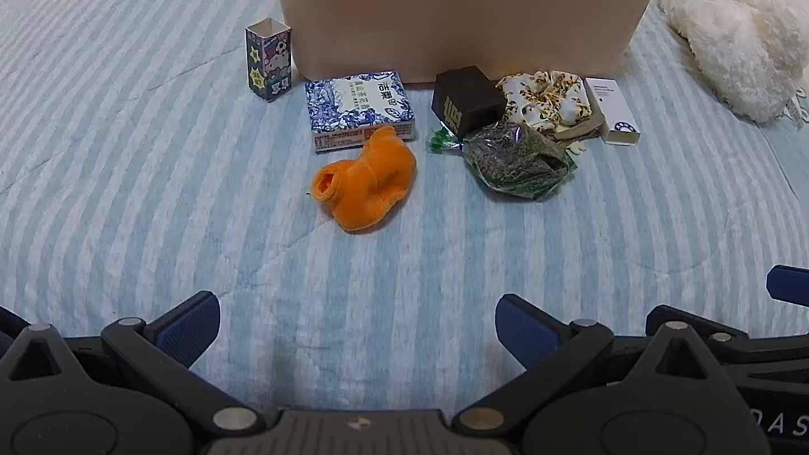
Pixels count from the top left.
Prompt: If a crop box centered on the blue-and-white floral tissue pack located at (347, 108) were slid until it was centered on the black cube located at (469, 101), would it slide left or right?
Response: right

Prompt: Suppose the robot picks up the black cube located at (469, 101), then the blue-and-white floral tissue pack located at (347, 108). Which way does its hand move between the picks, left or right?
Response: left

